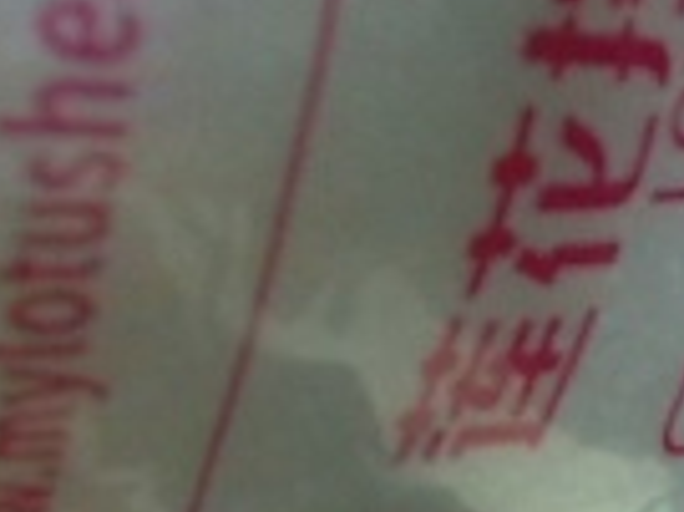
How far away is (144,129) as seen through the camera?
50 mm

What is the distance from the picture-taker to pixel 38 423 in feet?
0.185

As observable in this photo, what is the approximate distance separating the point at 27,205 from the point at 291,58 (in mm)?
13

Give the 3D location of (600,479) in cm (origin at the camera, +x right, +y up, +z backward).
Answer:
(1.6, -1.4, -6.7)

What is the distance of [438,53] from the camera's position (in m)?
0.050

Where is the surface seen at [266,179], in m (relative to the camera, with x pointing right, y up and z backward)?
(-0.003, 0.003, -0.052)

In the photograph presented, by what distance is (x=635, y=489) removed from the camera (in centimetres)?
6.8

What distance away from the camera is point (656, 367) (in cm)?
6.3

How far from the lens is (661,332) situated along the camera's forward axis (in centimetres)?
6.2

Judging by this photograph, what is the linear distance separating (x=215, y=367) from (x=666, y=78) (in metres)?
0.027

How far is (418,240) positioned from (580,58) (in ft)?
0.039

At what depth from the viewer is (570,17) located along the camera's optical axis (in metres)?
0.051

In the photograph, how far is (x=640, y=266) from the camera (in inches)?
2.33

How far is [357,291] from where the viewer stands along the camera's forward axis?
5.6cm

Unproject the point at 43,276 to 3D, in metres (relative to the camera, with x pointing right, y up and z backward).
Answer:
(-0.013, -0.001, -0.052)
